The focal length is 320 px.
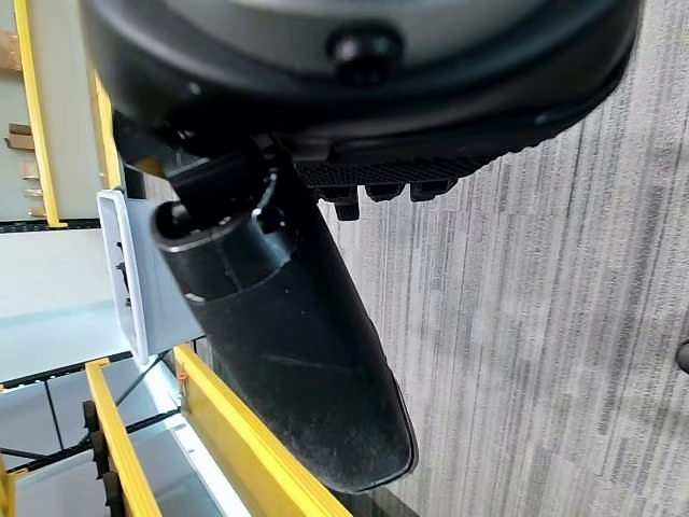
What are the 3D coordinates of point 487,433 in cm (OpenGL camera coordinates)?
(30.4, -34.2, -68.2)

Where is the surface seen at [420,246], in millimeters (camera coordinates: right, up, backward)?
(183, 57, -760)

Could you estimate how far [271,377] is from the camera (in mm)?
72

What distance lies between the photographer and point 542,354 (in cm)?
58.9

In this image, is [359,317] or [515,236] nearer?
[359,317]

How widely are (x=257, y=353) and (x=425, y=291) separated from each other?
28.59 inches

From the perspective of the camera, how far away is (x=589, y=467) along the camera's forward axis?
21.39 inches

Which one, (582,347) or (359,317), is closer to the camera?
(359,317)

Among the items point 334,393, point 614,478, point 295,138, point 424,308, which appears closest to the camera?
point 295,138

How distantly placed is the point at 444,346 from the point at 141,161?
2.497 ft

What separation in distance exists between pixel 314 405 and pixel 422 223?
71.1cm

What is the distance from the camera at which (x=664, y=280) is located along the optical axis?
45.5cm

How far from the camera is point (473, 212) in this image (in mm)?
653

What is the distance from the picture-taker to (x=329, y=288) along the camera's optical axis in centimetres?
7.2

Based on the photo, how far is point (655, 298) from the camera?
465mm

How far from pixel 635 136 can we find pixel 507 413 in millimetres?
519

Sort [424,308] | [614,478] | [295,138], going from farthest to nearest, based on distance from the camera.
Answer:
[424,308] → [614,478] → [295,138]

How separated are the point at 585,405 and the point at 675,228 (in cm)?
30.8

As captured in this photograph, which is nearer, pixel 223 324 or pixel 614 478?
pixel 223 324

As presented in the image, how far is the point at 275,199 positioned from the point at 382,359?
0.168 feet

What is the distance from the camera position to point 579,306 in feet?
1.76

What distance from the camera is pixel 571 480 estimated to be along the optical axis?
566mm

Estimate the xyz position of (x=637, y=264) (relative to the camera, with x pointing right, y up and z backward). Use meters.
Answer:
(0.435, 0.009, -0.476)
